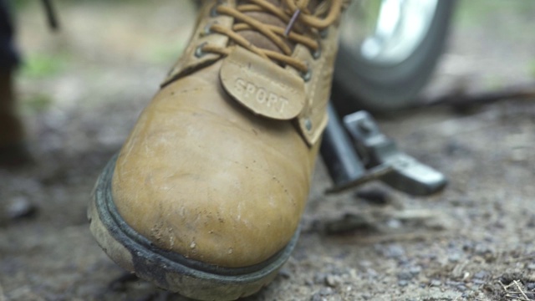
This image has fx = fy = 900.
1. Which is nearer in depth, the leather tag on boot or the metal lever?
the leather tag on boot
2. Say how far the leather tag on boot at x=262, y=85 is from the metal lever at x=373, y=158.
118 mm
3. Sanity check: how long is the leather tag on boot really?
52 mm
